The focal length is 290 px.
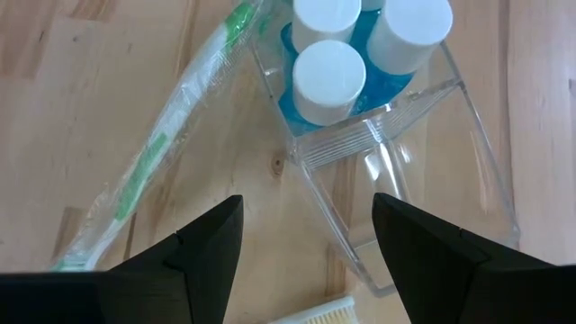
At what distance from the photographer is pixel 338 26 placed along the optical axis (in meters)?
0.094

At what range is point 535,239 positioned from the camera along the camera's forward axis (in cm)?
17.0

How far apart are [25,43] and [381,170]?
254 millimetres

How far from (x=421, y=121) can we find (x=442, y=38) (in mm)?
103

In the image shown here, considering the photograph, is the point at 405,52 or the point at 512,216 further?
the point at 512,216

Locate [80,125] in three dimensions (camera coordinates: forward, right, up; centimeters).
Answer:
(18.9, -13.4, 2.2)

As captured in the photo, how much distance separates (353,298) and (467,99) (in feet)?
0.468

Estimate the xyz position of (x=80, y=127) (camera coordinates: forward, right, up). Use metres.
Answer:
(0.188, -0.134, 0.021)

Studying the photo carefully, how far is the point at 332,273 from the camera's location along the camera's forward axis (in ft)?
0.554

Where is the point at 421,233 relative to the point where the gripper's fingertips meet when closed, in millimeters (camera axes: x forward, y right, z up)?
(-28, 27, -2)

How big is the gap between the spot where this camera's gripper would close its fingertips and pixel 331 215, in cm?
6.9

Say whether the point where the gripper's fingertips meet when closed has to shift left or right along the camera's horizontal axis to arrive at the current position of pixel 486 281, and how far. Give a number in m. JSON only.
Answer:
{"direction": "right", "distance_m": 0.030}

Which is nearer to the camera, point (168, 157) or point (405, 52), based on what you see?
point (405, 52)

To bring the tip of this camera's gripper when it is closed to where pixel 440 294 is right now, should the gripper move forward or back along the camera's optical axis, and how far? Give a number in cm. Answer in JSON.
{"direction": "back", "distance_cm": 3.5}

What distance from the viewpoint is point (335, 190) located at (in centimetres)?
17.8

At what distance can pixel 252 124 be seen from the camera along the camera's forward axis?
0.186 metres

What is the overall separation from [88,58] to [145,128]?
0.217ft

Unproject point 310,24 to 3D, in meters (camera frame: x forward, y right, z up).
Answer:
(0.095, 0.008, 0.044)

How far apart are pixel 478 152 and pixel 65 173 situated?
0.848 feet

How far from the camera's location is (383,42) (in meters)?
0.095

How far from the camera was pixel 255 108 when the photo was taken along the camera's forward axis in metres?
0.188

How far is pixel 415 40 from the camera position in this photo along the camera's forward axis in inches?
3.53

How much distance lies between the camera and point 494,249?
0.067 m

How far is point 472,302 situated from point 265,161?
5.26 inches
